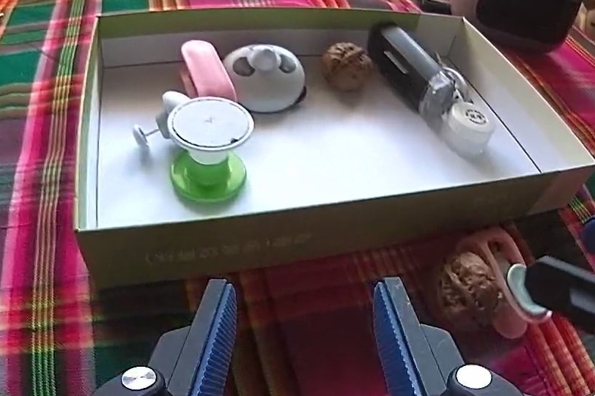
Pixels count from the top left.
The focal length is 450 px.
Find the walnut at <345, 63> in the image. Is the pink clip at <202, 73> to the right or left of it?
Left
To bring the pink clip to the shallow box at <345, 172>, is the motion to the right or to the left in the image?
Right
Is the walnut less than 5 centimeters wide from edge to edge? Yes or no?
Yes
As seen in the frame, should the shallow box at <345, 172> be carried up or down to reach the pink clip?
Up
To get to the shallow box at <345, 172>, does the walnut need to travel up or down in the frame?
Down
